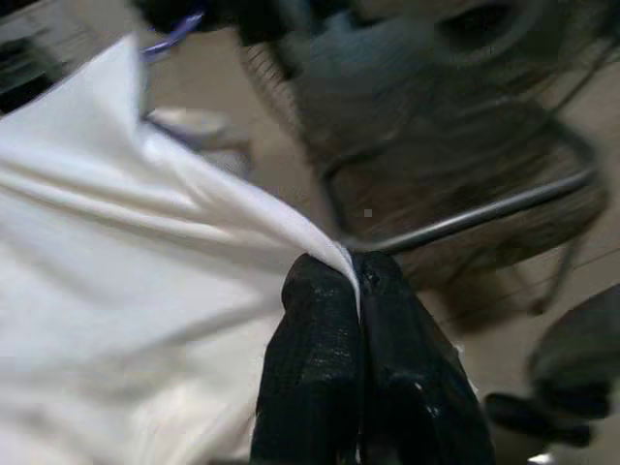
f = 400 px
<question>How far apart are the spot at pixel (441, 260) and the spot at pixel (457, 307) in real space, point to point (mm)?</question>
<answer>The actual distance between the spot at pixel (441, 260) and the spot at pixel (457, 307) is close to 362 mm.</answer>
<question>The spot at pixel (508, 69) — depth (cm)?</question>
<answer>The z-distance from the camera to the spot at pixel (508, 69) is 50.2 cm.</answer>
